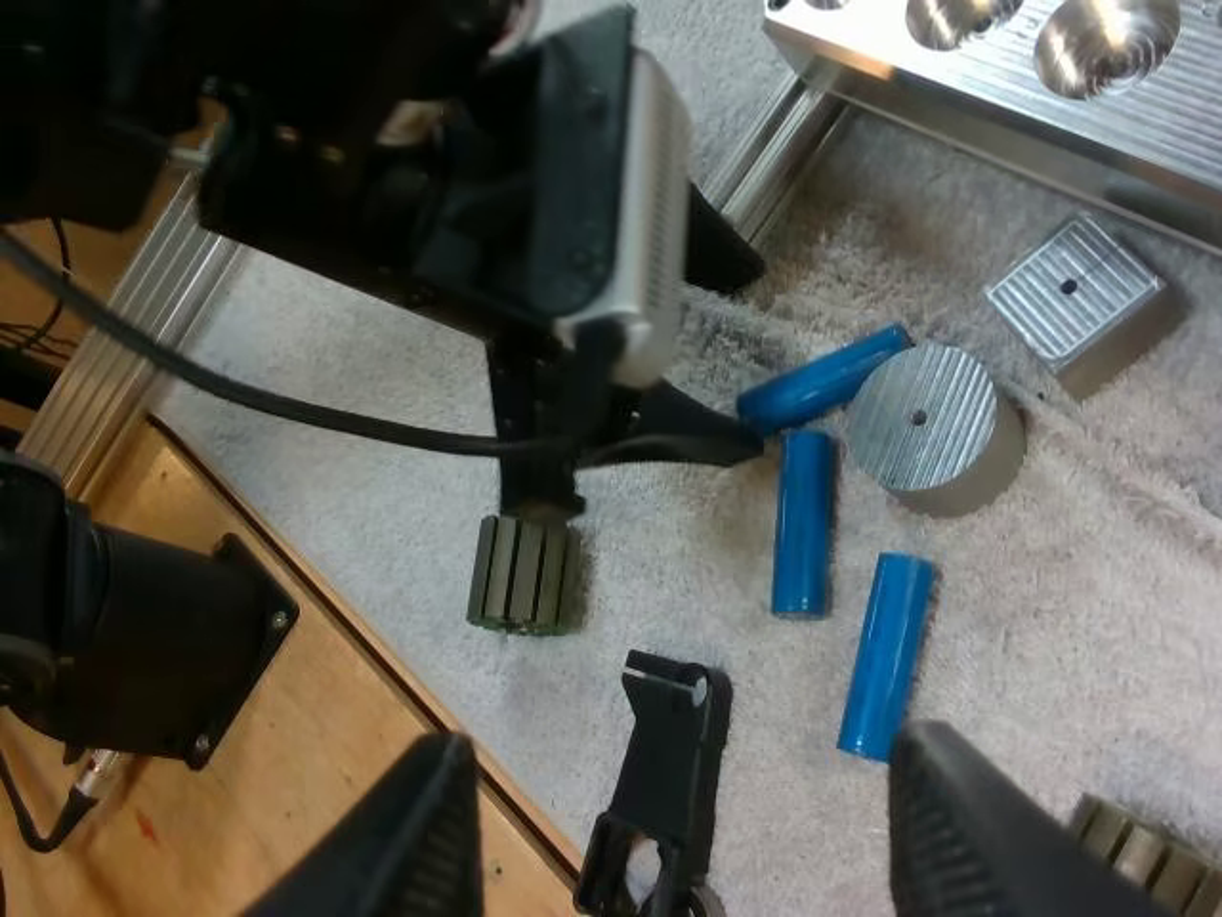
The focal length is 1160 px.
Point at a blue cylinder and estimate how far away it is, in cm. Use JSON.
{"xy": [892, 629], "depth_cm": 35.9}
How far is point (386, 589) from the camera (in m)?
0.523
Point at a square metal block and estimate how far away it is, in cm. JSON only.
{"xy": [1083, 304], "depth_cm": 34.4}
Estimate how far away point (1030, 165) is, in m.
0.364
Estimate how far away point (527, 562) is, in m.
0.437
